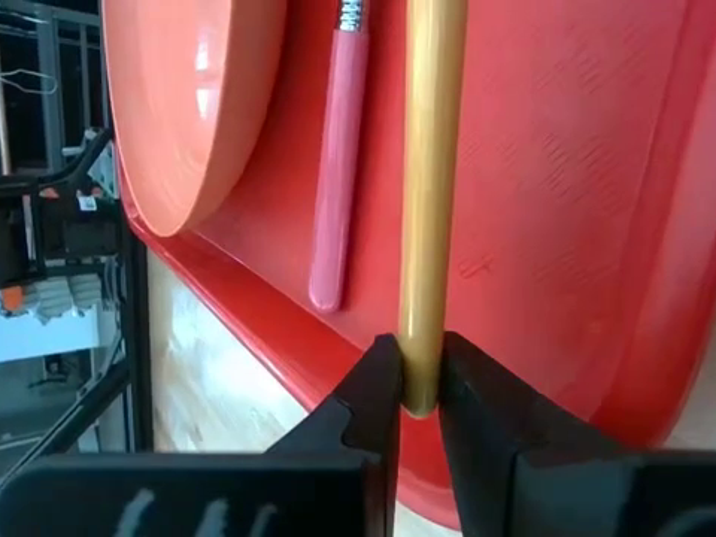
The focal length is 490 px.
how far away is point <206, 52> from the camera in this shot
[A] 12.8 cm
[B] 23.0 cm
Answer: B
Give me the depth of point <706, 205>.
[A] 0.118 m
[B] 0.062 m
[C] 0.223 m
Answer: B
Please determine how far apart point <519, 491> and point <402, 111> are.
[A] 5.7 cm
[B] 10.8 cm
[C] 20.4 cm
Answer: B
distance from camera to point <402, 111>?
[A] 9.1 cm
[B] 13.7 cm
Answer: B
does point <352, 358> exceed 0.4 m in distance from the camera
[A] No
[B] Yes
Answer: A
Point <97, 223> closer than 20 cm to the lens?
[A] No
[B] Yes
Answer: A
